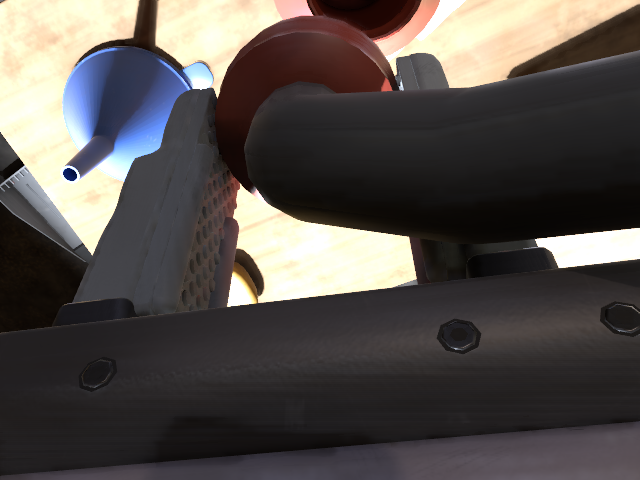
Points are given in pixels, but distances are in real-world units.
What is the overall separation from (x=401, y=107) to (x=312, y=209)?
2.5 cm

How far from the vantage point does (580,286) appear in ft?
0.210

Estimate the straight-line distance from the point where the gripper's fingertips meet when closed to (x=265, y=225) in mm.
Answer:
357

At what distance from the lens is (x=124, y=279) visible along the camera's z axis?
0.303 ft

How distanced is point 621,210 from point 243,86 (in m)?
0.093

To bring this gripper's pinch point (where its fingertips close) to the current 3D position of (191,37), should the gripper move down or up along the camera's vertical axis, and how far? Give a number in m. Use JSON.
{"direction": "up", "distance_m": 0.124}

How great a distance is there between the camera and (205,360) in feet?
0.215

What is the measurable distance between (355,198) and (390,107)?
0.046ft

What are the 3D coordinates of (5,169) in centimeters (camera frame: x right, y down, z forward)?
(-57.2, -12.8, 100.0)

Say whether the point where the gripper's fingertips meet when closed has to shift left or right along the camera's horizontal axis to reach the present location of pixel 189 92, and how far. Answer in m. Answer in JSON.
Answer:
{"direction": "left", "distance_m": 0.031}

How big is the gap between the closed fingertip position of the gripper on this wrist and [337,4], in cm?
29.4

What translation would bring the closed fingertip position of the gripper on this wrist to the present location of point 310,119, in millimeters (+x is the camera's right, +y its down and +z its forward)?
(1, 13, -59)

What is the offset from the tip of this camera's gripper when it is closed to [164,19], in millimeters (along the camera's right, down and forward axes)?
(-117, -135, 270)

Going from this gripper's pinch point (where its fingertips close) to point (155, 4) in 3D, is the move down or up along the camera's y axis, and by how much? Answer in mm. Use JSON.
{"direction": "up", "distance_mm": 145}

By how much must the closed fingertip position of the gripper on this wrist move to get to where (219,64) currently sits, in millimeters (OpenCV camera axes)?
(-77, -106, 285)

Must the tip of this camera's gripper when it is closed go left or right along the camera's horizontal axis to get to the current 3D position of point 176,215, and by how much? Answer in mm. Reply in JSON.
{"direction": "left", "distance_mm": 25}

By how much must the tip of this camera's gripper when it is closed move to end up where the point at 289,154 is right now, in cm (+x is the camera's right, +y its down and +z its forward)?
(-0.3, 1.9, -5.8)

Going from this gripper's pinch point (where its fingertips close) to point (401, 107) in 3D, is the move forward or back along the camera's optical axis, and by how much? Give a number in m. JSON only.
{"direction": "back", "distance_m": 0.074}

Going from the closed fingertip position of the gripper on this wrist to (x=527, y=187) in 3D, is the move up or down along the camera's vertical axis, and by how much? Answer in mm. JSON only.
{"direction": "down", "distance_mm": 27}

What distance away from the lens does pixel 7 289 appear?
1.130 m
